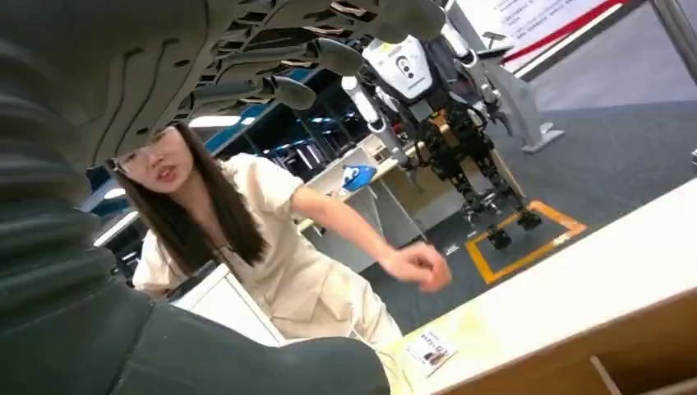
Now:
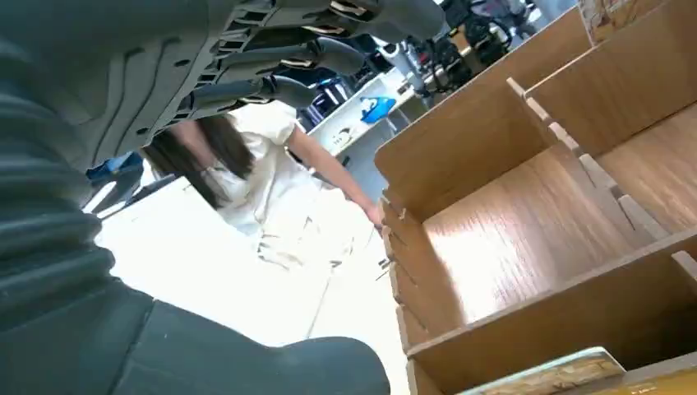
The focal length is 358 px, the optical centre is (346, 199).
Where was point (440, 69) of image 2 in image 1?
[421, 142]
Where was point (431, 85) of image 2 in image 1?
[415, 160]
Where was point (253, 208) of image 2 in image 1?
[264, 290]
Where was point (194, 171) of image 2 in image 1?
[205, 248]
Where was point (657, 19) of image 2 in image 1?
out of view
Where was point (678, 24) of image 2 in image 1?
out of view
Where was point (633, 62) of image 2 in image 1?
out of view
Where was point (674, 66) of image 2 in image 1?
out of view
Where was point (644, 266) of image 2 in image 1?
out of view
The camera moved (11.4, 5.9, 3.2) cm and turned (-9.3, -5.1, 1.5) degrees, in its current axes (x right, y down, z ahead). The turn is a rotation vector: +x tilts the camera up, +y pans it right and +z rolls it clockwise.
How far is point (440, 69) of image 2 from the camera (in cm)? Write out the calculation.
Same point in image 1: (421, 142)
Lens distortion: small
With the camera's turn undone = (421, 142) rotated by (9.3, 5.1, -1.5) degrees = (457, 76)
Shift in x = 457 - 440 = 17 px
Pixels from centre = 457 - 346 = 111 px
Depth = (focal length × move right - pixels from centre × move ahead) / shift = (358 × 11.4 - 111 × 3.2) / 17 = (4081.2 - 355.2) / 17 = 3726 / 17 = 219.2 cm
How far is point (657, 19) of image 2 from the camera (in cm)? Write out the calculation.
Same point in image 1: out of view, so can't triangulate
Estimated depth ≈ 15.6 cm
